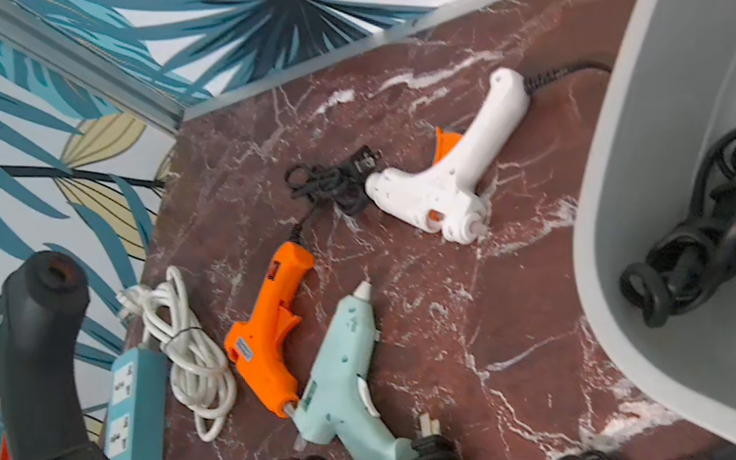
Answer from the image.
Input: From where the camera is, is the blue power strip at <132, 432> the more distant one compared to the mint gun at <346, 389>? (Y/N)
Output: Y
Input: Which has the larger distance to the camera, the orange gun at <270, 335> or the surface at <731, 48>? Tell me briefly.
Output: That's the orange gun at <270, 335>.
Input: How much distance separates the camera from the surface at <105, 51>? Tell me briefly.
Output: 747 millimeters, roughly.
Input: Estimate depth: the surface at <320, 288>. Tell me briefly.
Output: It's 481 millimeters away.
